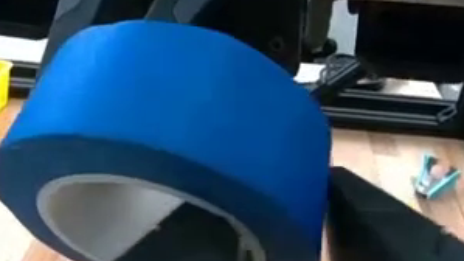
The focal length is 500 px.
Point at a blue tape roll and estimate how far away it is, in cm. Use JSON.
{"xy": [166, 121], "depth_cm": 7.2}
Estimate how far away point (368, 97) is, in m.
0.719
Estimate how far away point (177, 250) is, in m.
0.069
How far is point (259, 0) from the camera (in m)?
0.135
